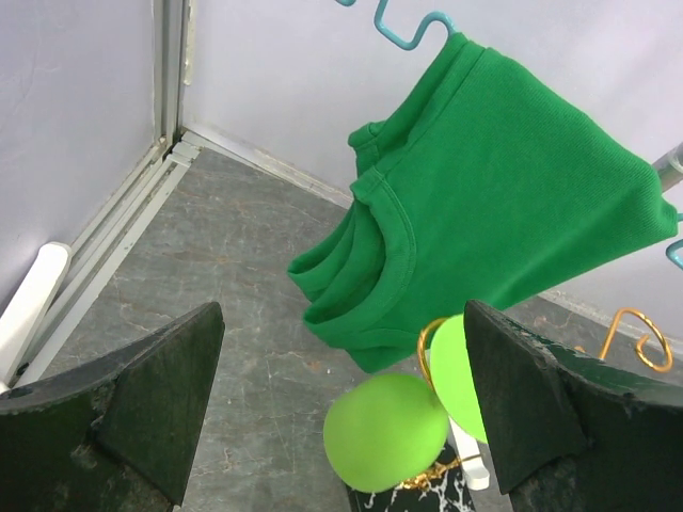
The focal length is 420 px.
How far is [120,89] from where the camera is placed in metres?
0.49

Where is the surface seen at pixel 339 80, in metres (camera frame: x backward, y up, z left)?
(-0.529, 0.223, 0.010)

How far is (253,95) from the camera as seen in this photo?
58.2cm

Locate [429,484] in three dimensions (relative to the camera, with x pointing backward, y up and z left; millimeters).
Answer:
(-467, -260, -92)

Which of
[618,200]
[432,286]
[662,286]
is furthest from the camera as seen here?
[662,286]

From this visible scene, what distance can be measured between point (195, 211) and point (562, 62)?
480mm

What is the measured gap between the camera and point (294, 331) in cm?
52.7

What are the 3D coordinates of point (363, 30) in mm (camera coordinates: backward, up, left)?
(-475, 259, -18)

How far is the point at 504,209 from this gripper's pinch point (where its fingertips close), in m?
0.17

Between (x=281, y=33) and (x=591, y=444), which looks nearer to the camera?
(x=591, y=444)

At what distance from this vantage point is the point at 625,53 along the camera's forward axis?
0.42 metres

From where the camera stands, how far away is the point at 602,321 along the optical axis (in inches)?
29.25

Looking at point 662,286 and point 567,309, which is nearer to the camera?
point 662,286

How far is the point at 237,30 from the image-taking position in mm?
518

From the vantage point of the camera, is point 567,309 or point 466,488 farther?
point 567,309

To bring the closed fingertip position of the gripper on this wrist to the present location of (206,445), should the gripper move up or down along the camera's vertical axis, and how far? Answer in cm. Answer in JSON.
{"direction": "down", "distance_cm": 17.6}

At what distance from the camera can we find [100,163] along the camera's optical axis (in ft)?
1.71

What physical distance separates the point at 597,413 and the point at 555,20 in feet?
1.53

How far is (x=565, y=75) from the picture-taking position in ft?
1.48

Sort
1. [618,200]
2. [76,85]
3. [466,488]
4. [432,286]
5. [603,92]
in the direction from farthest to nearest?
[466,488]
[603,92]
[76,85]
[432,286]
[618,200]

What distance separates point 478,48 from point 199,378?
0.25 meters

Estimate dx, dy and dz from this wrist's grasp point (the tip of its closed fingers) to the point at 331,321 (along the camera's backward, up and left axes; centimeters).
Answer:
(-25.4, -4.5, 1.4)

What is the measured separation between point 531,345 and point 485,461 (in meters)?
0.50

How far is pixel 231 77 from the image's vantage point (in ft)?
1.87

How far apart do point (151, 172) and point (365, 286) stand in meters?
0.41

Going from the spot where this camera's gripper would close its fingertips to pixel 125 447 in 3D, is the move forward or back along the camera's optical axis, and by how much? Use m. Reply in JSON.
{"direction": "back", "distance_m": 0.066}

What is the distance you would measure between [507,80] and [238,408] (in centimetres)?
40.4
